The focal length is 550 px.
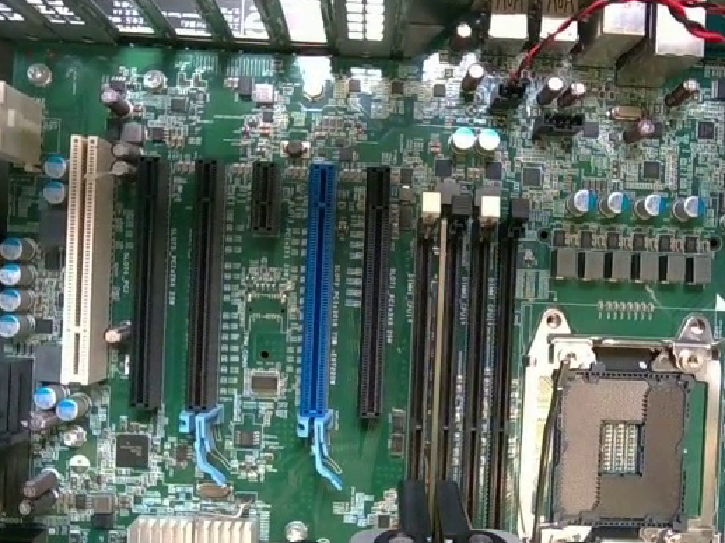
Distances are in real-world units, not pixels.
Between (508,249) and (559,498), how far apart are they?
0.315 feet

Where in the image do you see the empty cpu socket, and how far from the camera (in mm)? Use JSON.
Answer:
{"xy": [623, 441], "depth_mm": 202}

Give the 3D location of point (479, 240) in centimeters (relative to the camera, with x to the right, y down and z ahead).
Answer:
(4.3, -1.2, 20.3)

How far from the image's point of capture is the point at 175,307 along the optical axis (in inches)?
8.13

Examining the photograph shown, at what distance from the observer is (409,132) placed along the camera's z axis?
0.208 metres

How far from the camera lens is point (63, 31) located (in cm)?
20.3

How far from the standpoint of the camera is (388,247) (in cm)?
20.5

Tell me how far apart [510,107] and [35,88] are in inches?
6.93

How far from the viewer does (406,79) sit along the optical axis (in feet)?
0.687

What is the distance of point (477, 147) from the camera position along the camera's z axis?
203 mm

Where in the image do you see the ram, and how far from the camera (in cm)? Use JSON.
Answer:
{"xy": [438, 370], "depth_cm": 19.9}

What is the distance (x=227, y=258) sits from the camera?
0.681ft

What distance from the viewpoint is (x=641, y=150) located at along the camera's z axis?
0.679 feet

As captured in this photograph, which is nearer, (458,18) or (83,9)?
(83,9)

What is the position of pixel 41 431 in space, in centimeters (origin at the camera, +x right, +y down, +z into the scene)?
(-11.8, 5.9, 20.5)

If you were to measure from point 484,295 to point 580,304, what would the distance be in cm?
3.7

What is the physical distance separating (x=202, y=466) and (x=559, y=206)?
0.160 m
